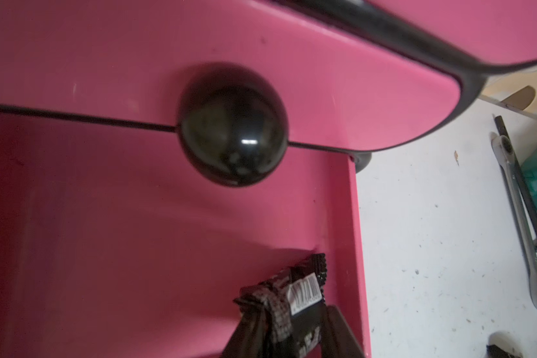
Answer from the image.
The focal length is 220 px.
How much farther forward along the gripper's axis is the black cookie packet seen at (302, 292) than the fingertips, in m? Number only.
0.017
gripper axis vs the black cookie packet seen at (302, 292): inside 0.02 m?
Yes
